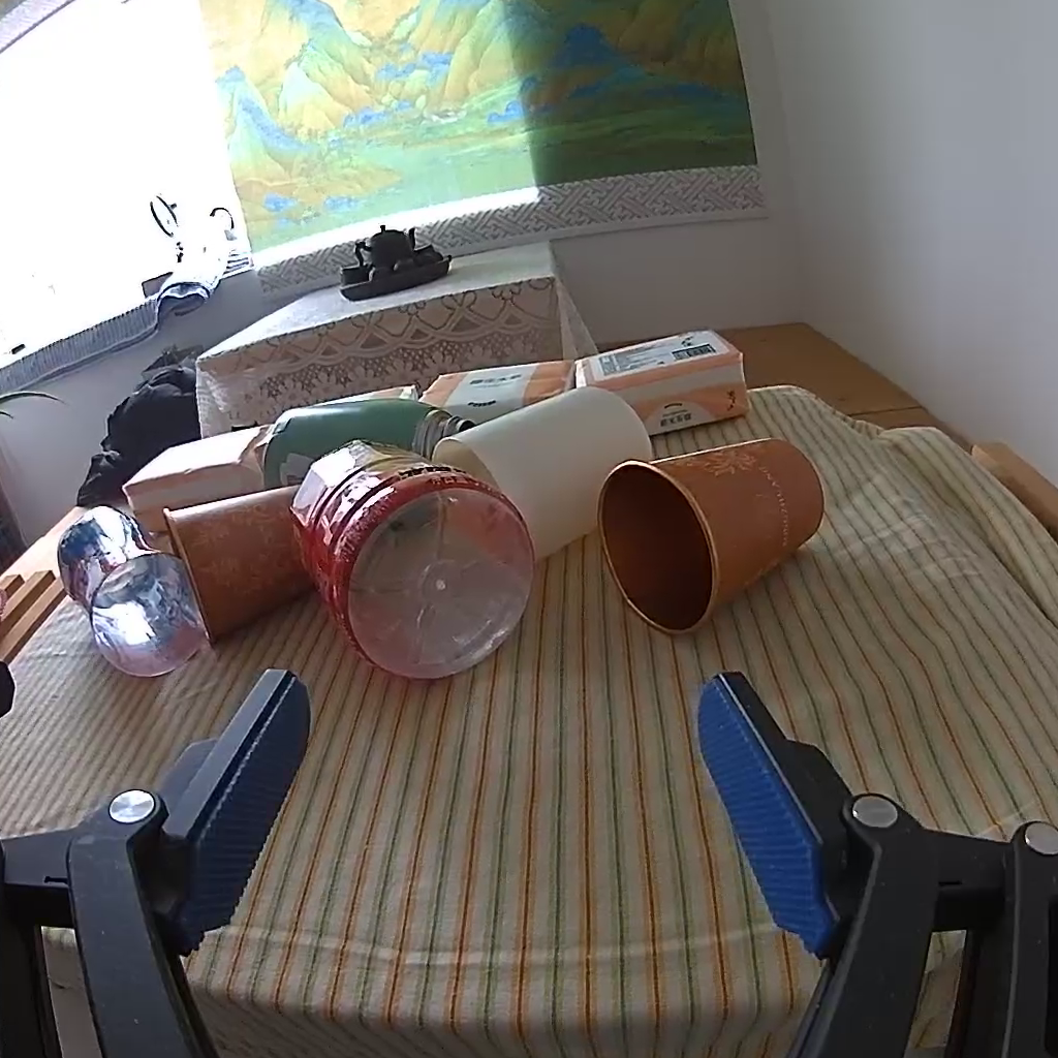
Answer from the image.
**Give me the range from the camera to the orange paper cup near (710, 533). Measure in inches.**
8.6 inches.

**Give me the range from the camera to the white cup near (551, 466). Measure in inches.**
11.5 inches.

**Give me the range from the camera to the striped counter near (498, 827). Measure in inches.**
7.6 inches.

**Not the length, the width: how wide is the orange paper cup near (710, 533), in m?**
0.061 metres.

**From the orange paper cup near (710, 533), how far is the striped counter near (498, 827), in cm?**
12.6 centimetres.

